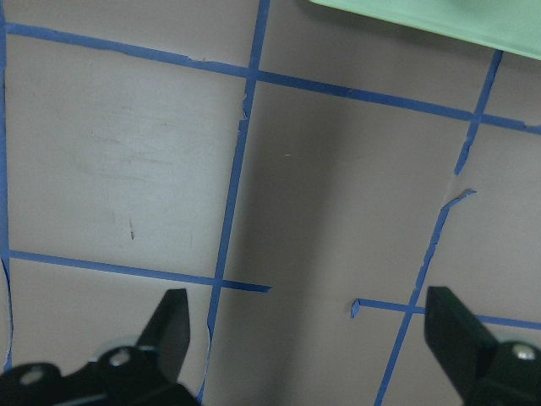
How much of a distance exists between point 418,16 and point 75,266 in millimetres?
452

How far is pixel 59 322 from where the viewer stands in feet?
1.55

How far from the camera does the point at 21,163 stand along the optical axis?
40.8cm

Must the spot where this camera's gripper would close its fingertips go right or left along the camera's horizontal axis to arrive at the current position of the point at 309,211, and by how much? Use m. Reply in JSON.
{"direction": "right", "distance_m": 0.025}

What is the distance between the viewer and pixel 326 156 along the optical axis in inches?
16.70

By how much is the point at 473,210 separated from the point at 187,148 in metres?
0.33

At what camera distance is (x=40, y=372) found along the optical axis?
9.3 cm

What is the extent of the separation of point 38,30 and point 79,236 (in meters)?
0.21

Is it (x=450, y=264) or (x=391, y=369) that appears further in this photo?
(x=391, y=369)

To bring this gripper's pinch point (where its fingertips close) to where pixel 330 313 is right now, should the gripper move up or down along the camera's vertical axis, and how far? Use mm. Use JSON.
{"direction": "down", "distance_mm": 99}

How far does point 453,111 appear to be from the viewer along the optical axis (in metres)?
0.41

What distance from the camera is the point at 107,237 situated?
0.44m

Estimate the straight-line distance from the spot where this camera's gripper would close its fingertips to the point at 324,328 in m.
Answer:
0.36

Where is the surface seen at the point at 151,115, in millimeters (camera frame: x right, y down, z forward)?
(-127, -87, 400)

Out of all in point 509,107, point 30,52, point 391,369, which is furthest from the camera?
point 391,369

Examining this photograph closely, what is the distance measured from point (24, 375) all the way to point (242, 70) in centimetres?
34.6

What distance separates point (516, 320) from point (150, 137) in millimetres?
499

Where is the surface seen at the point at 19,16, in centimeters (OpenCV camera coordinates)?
(-24.1, -17.3, 36.6)

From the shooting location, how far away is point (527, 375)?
0.09 m

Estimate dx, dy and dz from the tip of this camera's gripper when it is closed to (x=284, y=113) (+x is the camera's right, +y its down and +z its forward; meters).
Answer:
(-0.004, -0.129, 0.248)

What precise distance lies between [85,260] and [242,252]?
0.582 feet

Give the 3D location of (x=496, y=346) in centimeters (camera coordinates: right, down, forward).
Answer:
(5.9, 3.9, 10.6)

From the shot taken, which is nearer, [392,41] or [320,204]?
[392,41]

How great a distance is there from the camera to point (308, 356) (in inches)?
19.95

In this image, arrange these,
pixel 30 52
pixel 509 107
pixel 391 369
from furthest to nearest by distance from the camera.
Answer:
pixel 391 369 > pixel 509 107 > pixel 30 52

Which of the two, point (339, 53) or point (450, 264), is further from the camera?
point (450, 264)

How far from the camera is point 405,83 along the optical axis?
404mm
